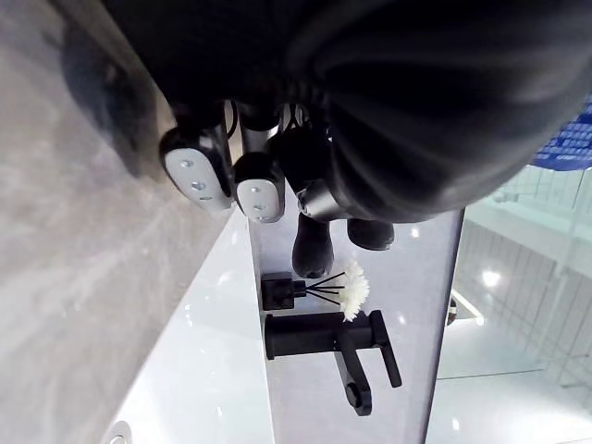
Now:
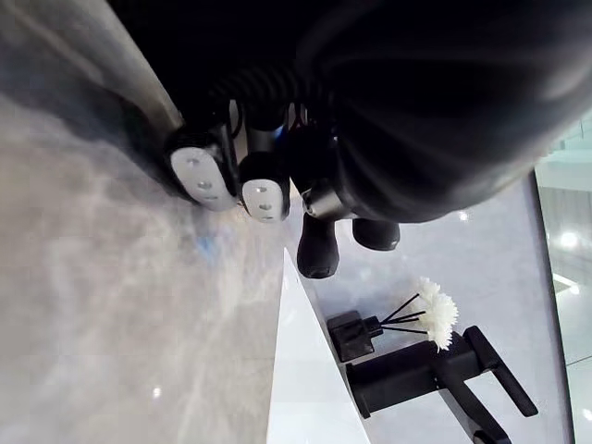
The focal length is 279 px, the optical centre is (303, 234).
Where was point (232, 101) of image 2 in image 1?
on the gripper
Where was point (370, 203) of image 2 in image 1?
on the gripper
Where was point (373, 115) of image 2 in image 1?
on the gripper
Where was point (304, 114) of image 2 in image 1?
on the gripper
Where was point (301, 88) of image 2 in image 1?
on the gripper
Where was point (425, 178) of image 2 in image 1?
on the gripper
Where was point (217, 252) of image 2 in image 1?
hidden
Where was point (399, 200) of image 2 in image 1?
on the gripper
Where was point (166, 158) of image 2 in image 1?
on the gripper
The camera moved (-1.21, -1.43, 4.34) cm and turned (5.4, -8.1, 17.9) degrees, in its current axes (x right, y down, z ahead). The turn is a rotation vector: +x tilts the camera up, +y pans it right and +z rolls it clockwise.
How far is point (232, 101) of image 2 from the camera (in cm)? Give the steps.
In image 1: it moves with the camera, so can't triangulate
Depth ≈ 7.8 cm
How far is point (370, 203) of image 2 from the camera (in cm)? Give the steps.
In image 1: it moves with the camera, so can't triangulate
Depth ≈ 7.9 cm
